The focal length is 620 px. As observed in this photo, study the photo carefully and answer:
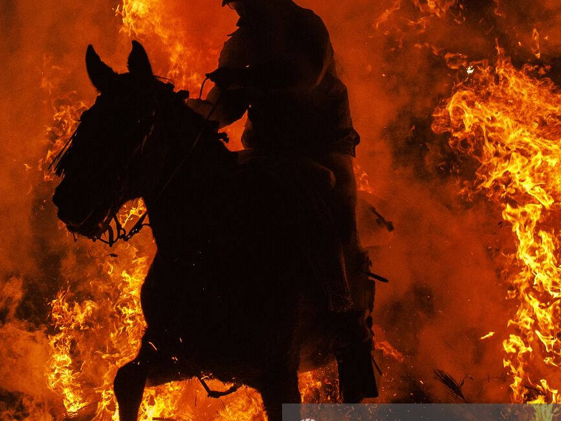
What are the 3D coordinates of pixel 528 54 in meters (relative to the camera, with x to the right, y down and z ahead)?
(3.82, -2.39, 9.63)

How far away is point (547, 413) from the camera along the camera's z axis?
594 centimetres

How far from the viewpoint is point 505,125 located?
7455 mm

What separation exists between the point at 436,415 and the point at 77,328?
4.41 m

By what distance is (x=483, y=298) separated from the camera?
7587 mm

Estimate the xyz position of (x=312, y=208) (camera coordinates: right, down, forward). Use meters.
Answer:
(0.21, -0.01, 4.04)

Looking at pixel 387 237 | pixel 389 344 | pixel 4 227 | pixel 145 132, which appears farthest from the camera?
pixel 4 227

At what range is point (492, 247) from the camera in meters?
7.78

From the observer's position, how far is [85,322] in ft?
25.3

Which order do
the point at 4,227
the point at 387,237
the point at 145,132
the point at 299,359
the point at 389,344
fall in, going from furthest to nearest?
the point at 4,227 > the point at 389,344 > the point at 387,237 > the point at 299,359 > the point at 145,132

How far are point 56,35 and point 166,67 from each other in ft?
5.64

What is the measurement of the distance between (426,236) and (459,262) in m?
0.53

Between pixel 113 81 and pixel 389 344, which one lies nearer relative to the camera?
pixel 113 81

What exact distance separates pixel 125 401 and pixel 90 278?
17.9 ft

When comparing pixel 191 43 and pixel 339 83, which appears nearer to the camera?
pixel 339 83

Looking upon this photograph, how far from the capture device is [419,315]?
25.1 ft

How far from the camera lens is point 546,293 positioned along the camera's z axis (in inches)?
278

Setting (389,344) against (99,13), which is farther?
(99,13)

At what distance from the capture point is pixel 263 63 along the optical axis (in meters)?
4.04

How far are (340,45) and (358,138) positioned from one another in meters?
3.94

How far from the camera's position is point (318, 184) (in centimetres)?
429

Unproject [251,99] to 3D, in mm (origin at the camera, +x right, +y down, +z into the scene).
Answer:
(-192, -730, 4120)

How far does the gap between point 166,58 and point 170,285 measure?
17.2ft
